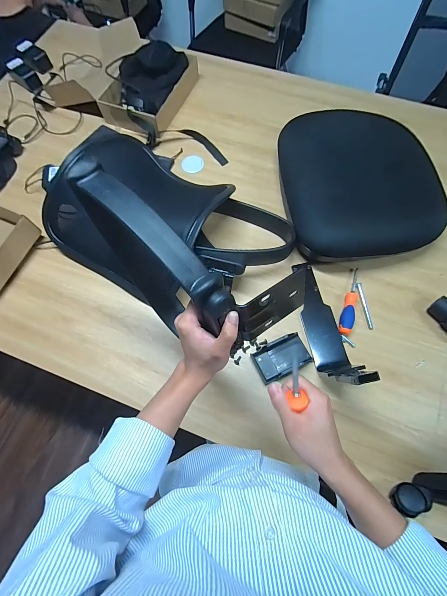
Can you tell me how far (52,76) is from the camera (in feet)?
3.702

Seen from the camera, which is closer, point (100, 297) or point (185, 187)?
point (100, 297)

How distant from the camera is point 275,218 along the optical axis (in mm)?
769

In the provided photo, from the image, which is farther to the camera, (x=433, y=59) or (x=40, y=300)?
(x=433, y=59)

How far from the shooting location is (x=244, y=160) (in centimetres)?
91.5

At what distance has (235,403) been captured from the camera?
640 millimetres

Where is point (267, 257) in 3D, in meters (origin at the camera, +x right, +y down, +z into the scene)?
(0.107, -0.094, 0.691)

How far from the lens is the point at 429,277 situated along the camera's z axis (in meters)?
0.731

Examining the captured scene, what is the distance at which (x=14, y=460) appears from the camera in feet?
4.428

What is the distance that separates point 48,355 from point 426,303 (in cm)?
94.6

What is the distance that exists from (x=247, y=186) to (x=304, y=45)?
1.896 meters

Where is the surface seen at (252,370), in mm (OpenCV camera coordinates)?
(70, 172, 654)

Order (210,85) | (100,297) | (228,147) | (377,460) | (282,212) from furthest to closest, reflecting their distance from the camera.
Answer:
(210,85), (228,147), (282,212), (100,297), (377,460)

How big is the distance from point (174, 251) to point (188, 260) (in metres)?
0.018

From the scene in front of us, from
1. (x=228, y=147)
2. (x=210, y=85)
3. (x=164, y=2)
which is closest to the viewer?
(x=228, y=147)

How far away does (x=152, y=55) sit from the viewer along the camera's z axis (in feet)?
3.200

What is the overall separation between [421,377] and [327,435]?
45.5 cm

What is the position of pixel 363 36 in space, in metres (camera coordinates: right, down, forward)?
(0.823, -1.516, 1.759)

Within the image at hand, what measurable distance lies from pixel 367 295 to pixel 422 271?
174mm

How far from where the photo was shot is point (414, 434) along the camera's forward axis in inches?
23.00

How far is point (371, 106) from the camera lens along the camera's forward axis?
0.966 m

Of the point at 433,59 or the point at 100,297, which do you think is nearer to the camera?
the point at 100,297

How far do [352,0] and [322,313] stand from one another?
6.605 feet
